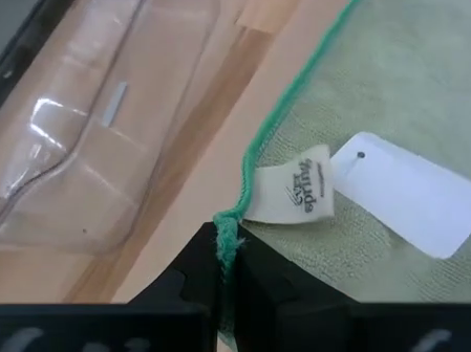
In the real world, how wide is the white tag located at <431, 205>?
1.6 in, roughly.
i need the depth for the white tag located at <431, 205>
Roughly 6.7 in from the viewpoint.
